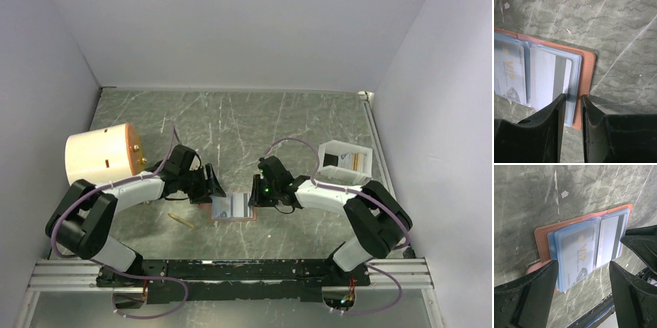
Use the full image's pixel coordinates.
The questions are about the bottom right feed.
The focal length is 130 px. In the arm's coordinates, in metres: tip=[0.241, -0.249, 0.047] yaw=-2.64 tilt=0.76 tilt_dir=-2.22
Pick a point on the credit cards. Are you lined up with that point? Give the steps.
Credit cards: pixel (579, 257)
Spot straight below the gripper: (575, 252)
Gap right in the picture ≈ 0.007 m
Gap up in the picture ≈ -0.011 m
Picture right, in the arm's axes = (cos(yaw), sin(yaw)) = (cos(-2.64), sin(-2.64)) = (-0.877, -0.481)
Picture up, in the arm's axes = (-sin(yaw), cos(yaw)) = (0.481, -0.877)
Move = gap right × picture right + gap up × picture up = 0.007 × (-0.877, -0.481) + (-0.011) × (0.481, -0.877) = (-0.011, 0.006) m
Goal = tip + move = (0.241, -0.249) + (-0.011, 0.006) = (0.230, -0.243) m
Length of the move = √((-0.011)² + 0.006²) = 0.013 m
Lined up (within 0.02 m)? 0.013 < 0.02, so yes
